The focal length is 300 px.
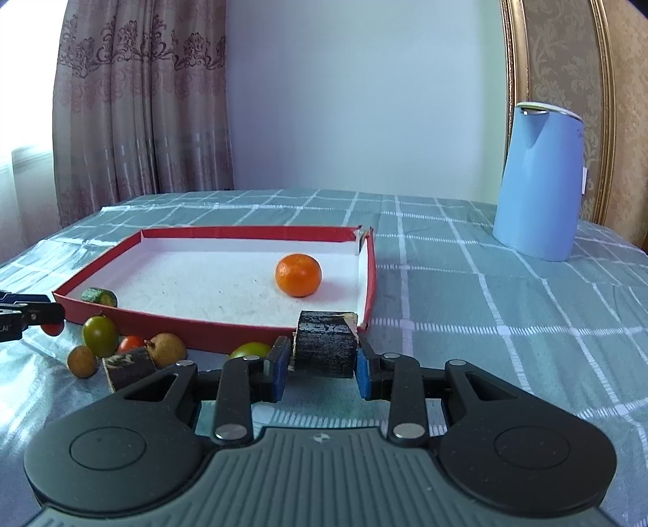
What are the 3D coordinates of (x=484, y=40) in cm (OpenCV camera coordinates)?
(58.3, -81.6, 72.3)

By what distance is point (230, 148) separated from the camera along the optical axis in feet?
4.574

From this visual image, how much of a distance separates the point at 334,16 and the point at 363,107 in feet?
1.445

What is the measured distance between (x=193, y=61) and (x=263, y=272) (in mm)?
1296

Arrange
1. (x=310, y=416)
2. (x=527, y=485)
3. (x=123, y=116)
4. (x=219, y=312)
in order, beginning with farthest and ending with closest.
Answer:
(x=123, y=116), (x=219, y=312), (x=310, y=416), (x=527, y=485)

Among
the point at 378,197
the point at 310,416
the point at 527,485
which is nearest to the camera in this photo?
the point at 527,485

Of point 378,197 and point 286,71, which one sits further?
point 286,71

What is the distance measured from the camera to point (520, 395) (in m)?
0.062

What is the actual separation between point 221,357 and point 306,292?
10.1 centimetres

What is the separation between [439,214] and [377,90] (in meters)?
0.736

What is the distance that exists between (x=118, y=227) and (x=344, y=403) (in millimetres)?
576

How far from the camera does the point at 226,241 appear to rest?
38.3 centimetres

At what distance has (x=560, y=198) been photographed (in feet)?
1.086

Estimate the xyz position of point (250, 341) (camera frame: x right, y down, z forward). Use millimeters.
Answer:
(-49, 50, 202)

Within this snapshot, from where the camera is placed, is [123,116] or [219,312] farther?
[123,116]

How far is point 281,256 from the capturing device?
371 millimetres

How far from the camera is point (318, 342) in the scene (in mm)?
126

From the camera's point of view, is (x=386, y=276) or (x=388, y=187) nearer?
(x=386, y=276)

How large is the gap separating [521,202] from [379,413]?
1.281 ft

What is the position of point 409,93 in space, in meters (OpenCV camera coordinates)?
(0.330, -0.654, 0.952)

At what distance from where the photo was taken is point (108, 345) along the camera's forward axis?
20.1cm

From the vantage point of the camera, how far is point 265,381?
0.091 metres

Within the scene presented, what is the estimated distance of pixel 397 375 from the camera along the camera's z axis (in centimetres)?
8.4
